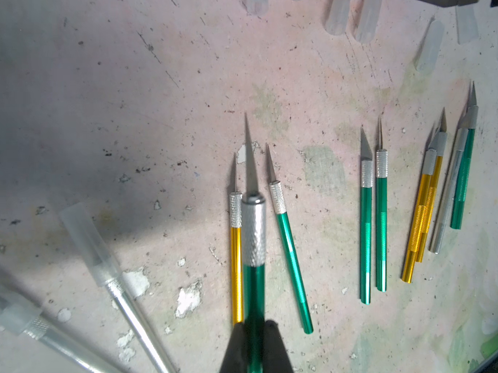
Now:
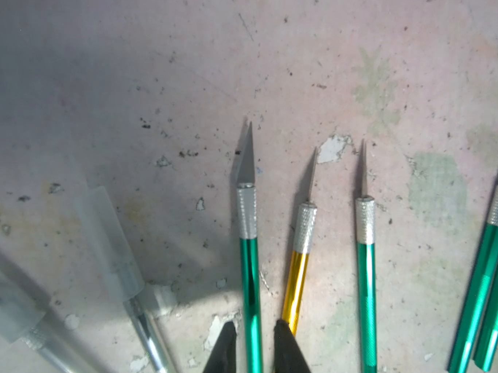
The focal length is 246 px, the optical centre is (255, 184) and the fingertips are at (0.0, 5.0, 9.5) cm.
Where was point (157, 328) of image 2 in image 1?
[136, 306]
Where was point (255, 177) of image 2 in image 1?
[195, 179]
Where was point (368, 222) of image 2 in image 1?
[279, 198]
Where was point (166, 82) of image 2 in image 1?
[119, 122]
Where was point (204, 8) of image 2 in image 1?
[140, 70]
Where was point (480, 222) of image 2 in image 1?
[357, 187]
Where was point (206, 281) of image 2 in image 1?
[170, 262]
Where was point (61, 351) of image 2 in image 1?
[59, 338]
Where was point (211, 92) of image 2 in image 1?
[154, 124]
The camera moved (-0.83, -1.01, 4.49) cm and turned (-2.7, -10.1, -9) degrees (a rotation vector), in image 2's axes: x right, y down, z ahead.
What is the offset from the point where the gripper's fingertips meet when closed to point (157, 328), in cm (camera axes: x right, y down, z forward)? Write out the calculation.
Match in image 1: (136, 306)
Lens distortion: small
With the camera's turn undone = (136, 306) rotated by (2.7, 10.1, 9) degrees = (173, 269)
Shift in y = 269 - 328 = -59 px
Pixels from centre = 269 - 184 = 85 px
Depth = (focal length * move down - pixels from centre * move ahead) / shift = (246 * (-1.01) - 85 * 4.49) / (-59) = (-248.46 - 381.65) / (-59) = -630.11 / (-59) = 10.7 cm
Right of the camera ~ -4.3 cm
Down from the camera ~ 5.8 cm
Offset = (right, down, depth) - fingertips = (-4.3, 5.8, 10.7) - (0.0, 5.0, 9.5) = (-4.3, 0.8, 1.2) cm
Between the fingers? maybe
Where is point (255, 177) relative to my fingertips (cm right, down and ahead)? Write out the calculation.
Match in image 1: (195, 179)
Lens distortion: small
With the camera's turn undone = (195, 179) rotated by (2.7, 10.1, 9) degrees = (242, 162)
Shift in y = 162 - 177 = -15 px
Pixels from centre = 162 - 184 = -22 px
Depth = (focal length * move down - pixels from centre * move ahead) / shift = (246 * (-1.01) - (-22) * 4.49) / (-15) = (-248.46 - (-98.78)) / (-15) = -149.68 / (-15) = 10.0 cm
Right of the camera = (x - centre x) * depth / focal length = (255 - 255) * 10.0 / 246 = 0.0 cm
Down from the camera = (y - centre y) * depth / focal length = (177 - 184) * 10.0 / 246 = -0.3 cm
Offset = (right, down, depth) - fingertips = (0.0, -0.3, 10.0) - (0.0, 5.0, 9.5) = (0.0, -5.3, 0.5) cm
Between the fingers? no
